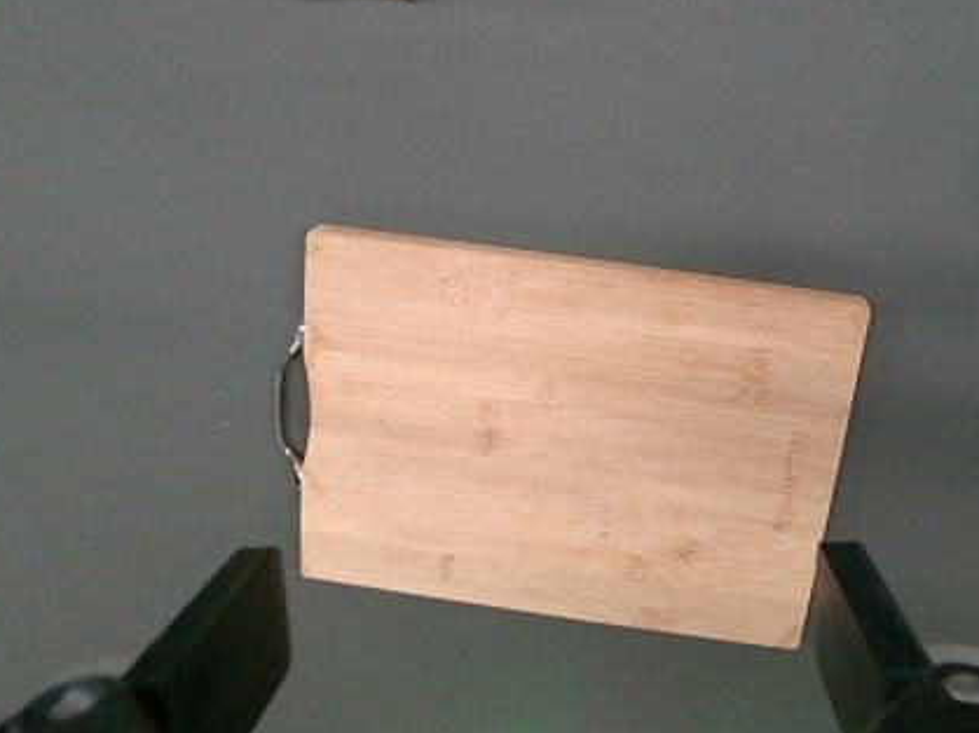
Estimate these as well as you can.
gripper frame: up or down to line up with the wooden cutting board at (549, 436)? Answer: Down.
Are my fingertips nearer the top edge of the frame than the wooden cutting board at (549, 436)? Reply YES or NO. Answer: NO.
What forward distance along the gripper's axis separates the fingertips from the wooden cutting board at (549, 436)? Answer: About 0.39 meters.
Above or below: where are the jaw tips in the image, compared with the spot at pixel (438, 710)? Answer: Above.
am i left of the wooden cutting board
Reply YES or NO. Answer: NO
